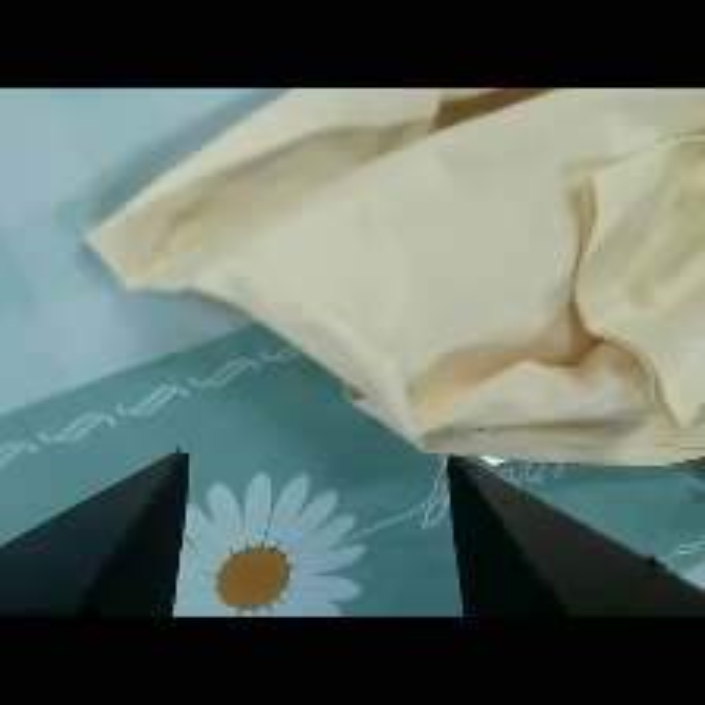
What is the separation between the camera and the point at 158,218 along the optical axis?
32.6cm

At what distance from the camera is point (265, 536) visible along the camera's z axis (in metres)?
0.38

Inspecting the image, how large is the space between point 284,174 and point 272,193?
1.0 centimetres

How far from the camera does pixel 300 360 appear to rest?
36.1 cm

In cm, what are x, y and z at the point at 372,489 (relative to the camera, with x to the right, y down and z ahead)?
(2.3, 6.5, 39.3)

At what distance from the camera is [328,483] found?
38.4 centimetres

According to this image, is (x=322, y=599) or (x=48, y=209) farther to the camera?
(x=322, y=599)

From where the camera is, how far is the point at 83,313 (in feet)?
1.07

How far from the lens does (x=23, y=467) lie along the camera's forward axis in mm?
335

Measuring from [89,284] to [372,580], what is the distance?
21.5 cm

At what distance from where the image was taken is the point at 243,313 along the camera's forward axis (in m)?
0.35

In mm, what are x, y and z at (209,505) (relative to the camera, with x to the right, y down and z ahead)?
(-58, 68, 367)

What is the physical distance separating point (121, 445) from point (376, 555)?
15.0 cm

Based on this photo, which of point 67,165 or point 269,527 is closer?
point 67,165

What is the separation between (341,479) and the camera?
386 mm

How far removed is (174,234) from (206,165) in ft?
0.11

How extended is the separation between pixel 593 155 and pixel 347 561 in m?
0.24

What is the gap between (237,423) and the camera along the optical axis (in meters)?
0.36

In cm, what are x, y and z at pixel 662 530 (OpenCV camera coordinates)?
(20.7, 10.3, 46.7)

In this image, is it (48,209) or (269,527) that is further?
(269,527)

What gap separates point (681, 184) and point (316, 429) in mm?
216
